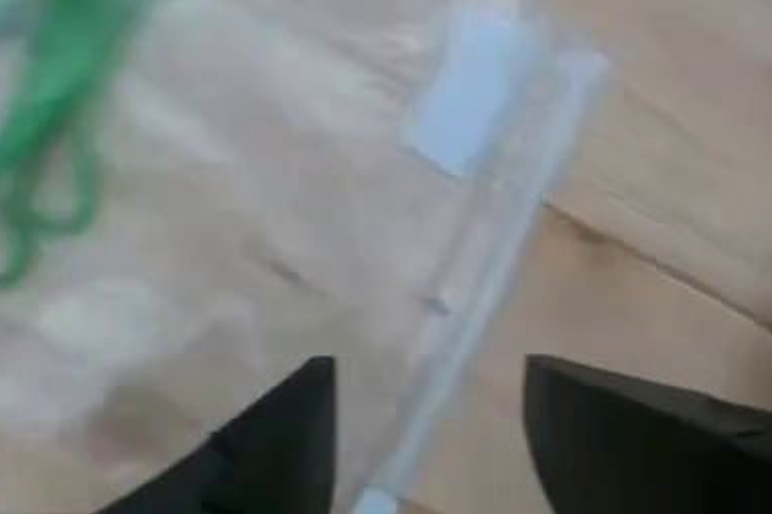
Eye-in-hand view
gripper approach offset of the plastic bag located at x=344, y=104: 3.0 inches
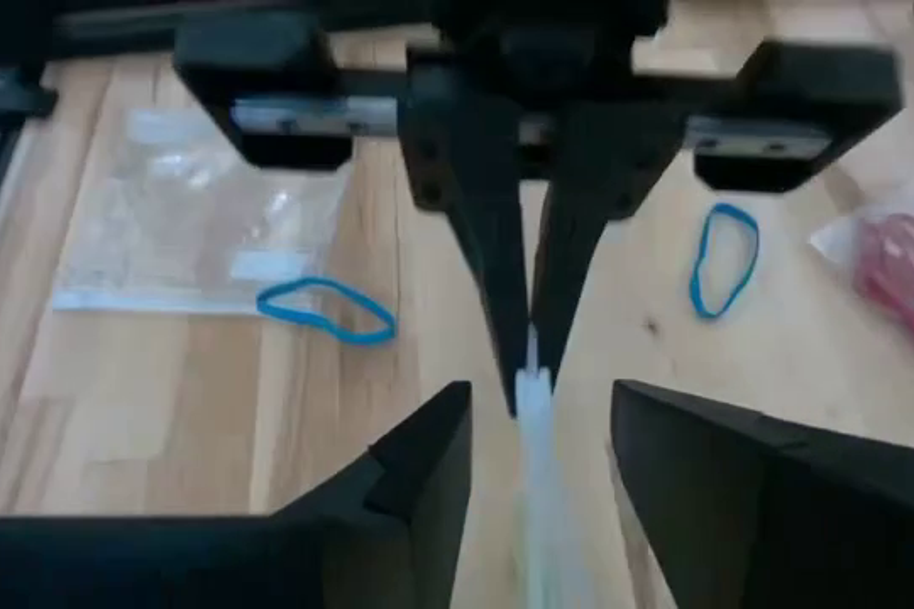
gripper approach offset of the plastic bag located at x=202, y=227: 9.4 inches
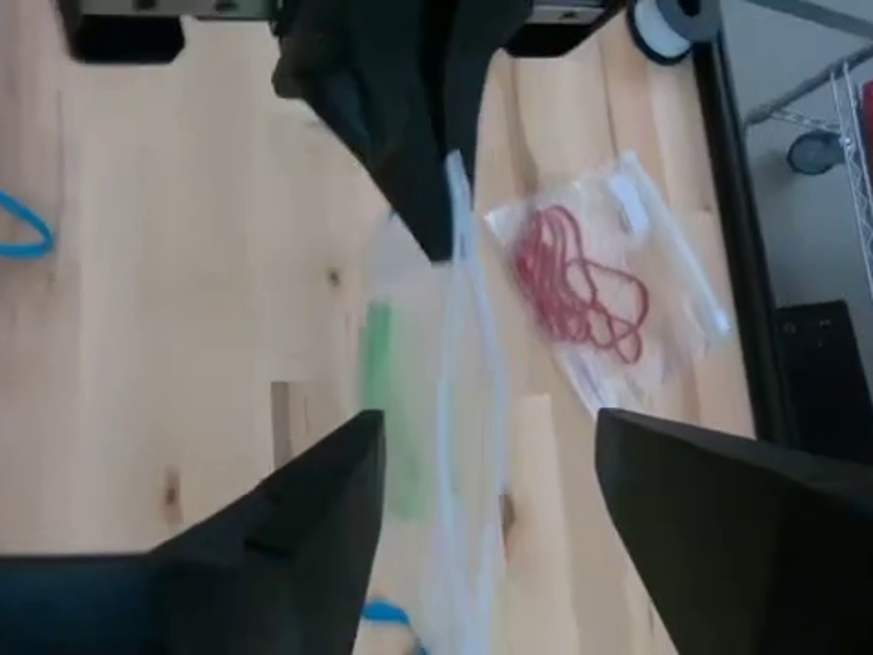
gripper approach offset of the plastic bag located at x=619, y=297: 12.0 inches
